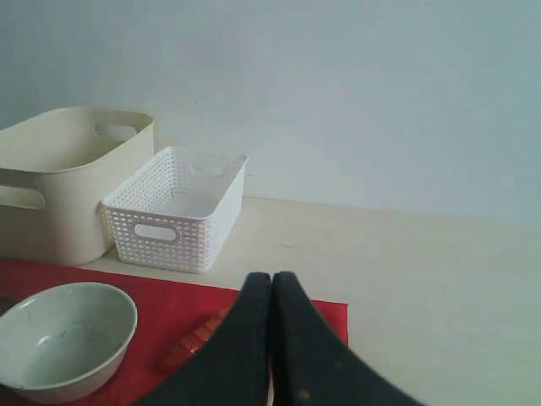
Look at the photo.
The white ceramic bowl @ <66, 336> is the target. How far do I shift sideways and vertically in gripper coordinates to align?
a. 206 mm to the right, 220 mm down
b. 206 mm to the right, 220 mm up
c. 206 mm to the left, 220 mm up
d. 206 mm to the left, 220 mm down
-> d
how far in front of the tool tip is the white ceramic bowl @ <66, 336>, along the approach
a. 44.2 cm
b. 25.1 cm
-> b
